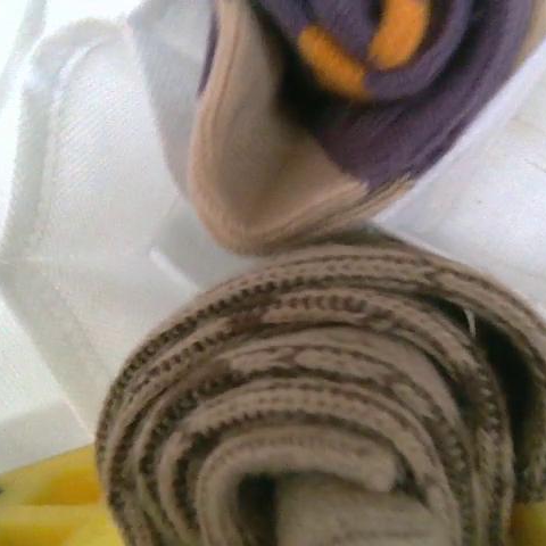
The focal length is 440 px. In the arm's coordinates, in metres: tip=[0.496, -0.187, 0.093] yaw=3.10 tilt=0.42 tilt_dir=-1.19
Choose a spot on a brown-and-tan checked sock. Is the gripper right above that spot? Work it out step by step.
Brown-and-tan checked sock: at (340, 375)
Spot straight below the gripper: (318, 435)
Offset right in the image: about 0.009 m
Offset up in the image: about 0.024 m
Image right, in the arm's axes = (cos(yaw), sin(yaw)) = (cos(3.10), sin(3.10)) = (-0.999, 0.042)
Image up, in the arm's axes = (-sin(yaw), cos(yaw)) = (-0.042, -0.999)
Move = offset right * image right + offset up * image up = 0.009 * (-0.999, 0.042) + 0.024 * (-0.042, -0.999) = (-0.010, -0.024) m
Target = tip + move = (0.496, -0.187) + (-0.010, -0.024) = (0.486, -0.211) m
Length of the move = sqrt((-0.010)^2 + (-0.024)^2) = 0.026 m
Lined up (within 0.02 m)? 0.026 >= 0.02, so no
